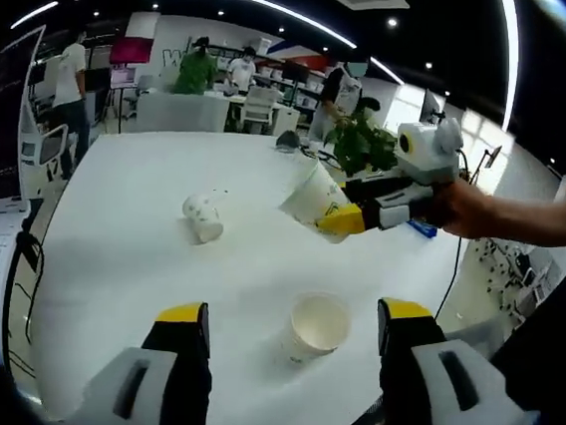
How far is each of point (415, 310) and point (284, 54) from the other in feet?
19.693

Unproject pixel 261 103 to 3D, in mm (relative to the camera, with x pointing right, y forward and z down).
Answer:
(-322, 2755, -1574)

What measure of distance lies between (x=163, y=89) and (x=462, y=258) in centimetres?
326.8

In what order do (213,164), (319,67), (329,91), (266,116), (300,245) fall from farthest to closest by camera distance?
(319,67)
(266,116)
(329,91)
(213,164)
(300,245)

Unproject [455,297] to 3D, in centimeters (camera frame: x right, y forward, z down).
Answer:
(184.2, 155.5, 94.6)

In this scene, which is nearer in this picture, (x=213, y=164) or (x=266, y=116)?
(x=213, y=164)

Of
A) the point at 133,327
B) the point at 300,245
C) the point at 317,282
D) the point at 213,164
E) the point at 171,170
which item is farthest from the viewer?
the point at 213,164

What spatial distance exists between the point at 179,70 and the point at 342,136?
6.405ft

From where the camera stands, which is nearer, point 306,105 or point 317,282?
point 317,282

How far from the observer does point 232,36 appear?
3484mm

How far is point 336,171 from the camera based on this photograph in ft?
3.284

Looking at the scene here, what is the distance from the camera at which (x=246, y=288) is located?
352 millimetres

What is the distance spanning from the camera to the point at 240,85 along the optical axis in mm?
3237

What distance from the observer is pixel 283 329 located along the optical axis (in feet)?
0.993

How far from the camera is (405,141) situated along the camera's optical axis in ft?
0.692

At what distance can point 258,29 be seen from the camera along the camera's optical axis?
3670 millimetres

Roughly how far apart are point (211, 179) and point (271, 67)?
514.5 centimetres

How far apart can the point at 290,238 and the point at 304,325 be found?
292 millimetres

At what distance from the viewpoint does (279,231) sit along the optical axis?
509 mm

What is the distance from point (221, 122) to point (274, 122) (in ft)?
2.762

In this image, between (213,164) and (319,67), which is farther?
(319,67)

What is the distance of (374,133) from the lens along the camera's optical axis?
753 mm

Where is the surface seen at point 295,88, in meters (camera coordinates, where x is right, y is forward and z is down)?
(0.234, 3.745, -2.510)
